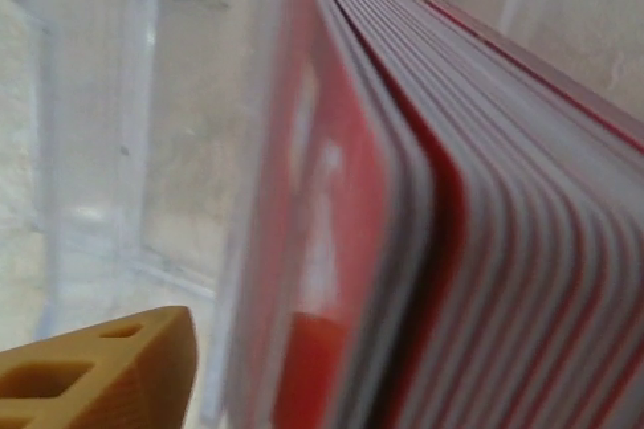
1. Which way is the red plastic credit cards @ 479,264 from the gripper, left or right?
Should be right.
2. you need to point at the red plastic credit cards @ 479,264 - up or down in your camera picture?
Up, as the camera sees it.
